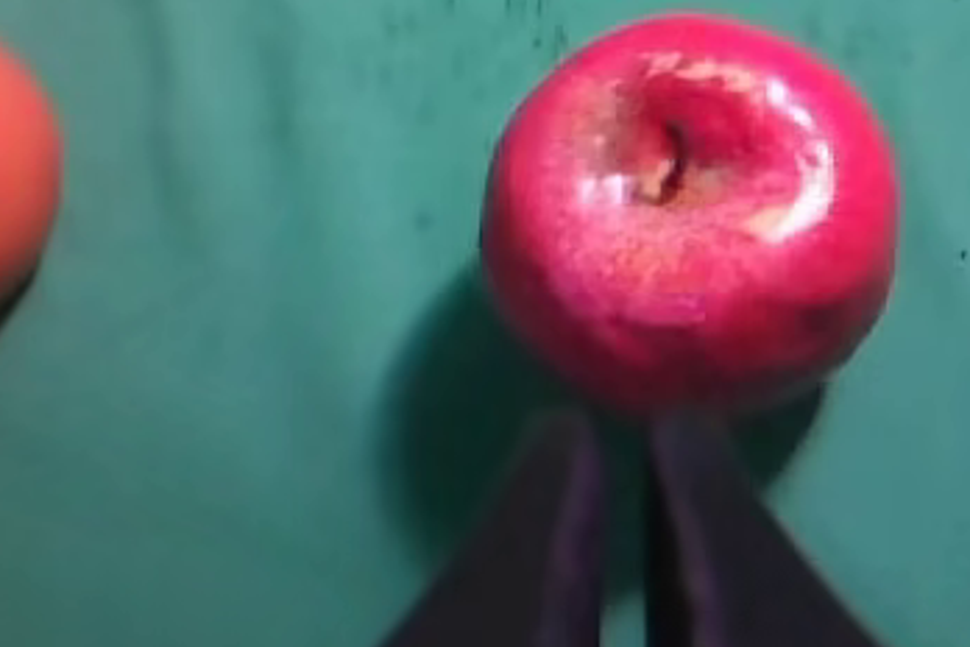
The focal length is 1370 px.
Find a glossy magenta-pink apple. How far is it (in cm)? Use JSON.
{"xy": [692, 213], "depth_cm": 23.3}
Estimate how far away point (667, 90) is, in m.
0.241
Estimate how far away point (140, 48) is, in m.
0.333
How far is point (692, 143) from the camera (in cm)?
24.0
